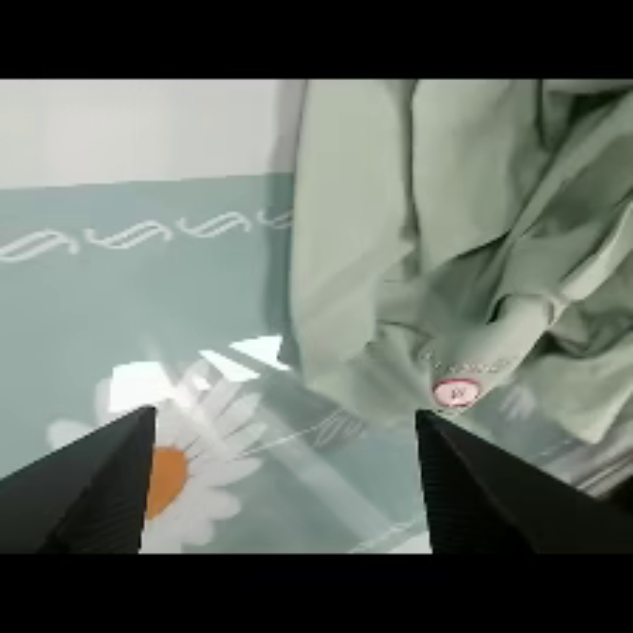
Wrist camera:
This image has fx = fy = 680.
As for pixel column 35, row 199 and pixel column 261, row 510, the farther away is pixel column 261, row 510.
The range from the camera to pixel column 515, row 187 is 35 centimeters.
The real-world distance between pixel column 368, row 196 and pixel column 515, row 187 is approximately 9 centimeters.
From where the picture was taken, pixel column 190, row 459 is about 30 centimeters away.
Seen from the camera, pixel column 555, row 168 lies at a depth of 34 centimeters.
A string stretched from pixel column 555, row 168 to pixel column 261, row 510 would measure 23 centimeters.
